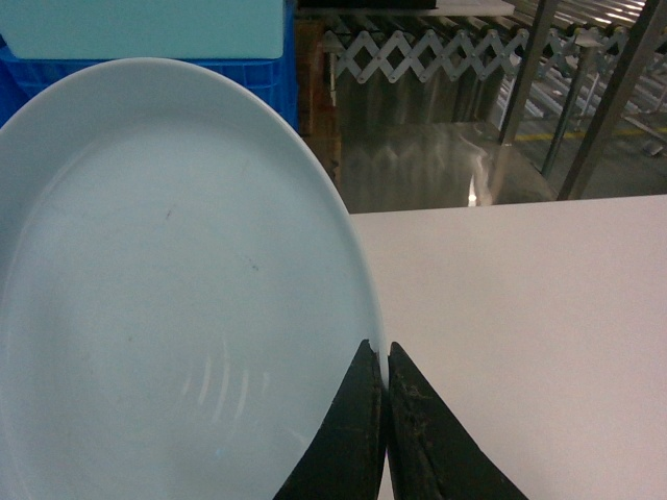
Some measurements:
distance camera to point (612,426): 370 millimetres.
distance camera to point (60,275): 148 millimetres.
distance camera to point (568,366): 419 millimetres.
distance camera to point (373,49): 1454 millimetres.
